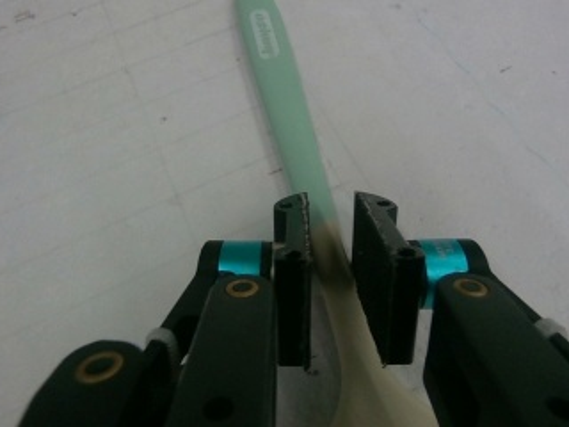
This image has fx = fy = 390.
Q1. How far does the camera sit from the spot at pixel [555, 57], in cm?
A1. 13.2 cm.

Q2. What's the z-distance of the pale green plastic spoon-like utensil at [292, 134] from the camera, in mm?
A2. 124 mm.

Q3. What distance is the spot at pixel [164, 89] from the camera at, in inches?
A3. 5.3 in.

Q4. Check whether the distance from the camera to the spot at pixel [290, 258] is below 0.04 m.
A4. No.

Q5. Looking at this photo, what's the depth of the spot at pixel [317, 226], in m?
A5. 0.097 m.

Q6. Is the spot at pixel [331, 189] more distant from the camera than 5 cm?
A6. Yes.

